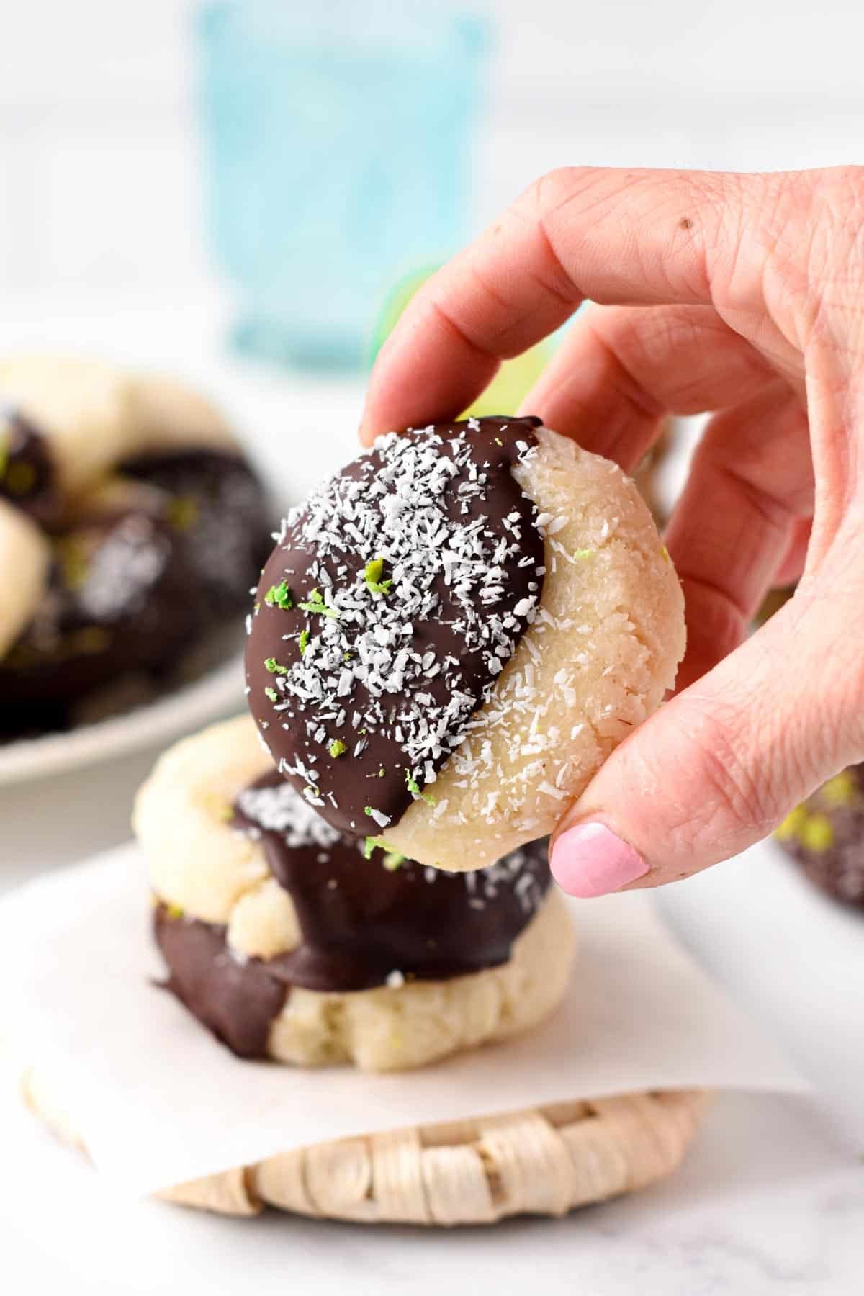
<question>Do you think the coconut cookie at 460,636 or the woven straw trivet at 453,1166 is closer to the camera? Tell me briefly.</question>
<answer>The coconut cookie, it seems.</answer>
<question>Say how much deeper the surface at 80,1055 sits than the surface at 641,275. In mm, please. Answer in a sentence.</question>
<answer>The surface at 80,1055 is 49 millimetres farther back.</answer>
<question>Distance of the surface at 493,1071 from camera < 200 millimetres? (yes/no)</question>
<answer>No</answer>
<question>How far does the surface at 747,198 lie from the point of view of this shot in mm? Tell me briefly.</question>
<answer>Around 269 millimetres.</answer>
